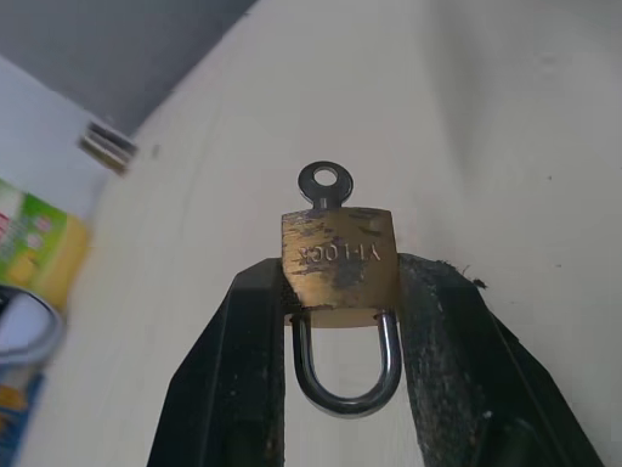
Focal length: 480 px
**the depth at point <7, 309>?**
Around 50.2 centimeters.

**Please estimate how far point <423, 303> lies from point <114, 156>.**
Around 71.0 centimeters.

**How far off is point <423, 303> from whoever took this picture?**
Around 8.0 centimeters.

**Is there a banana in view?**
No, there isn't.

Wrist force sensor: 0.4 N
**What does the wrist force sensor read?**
The wrist force sensor reads 0.4 N.

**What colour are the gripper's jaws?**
Black

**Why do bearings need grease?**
Grease reduces friction and wear between a bearing's moving parts.

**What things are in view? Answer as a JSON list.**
["padlock", "key", "gripper fingers", "pale surface", "blurry green and yellow object"]

